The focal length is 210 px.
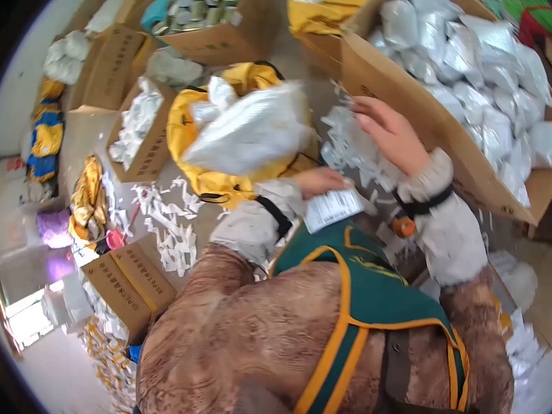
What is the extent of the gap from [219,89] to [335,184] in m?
0.53

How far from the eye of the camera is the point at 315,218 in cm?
47.6

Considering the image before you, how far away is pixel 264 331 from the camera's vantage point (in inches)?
6.21

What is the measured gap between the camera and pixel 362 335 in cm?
15.6

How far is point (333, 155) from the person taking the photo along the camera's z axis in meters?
1.18

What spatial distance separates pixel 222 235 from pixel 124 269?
1.79 metres

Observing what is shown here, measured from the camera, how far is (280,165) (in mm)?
659

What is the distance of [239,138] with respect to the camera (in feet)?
1.07

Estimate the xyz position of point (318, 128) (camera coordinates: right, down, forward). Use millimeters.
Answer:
(241, -465, 1166)

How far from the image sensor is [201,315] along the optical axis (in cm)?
16.7

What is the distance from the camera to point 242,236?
14.20 inches

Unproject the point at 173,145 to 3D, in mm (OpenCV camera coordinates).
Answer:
(-398, -232, 718)

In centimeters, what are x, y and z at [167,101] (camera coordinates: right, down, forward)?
(-73.8, -68.8, 113.7)

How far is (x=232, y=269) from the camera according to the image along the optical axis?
0.944 ft

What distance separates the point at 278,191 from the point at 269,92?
0.19 m

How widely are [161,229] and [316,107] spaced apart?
153.2cm
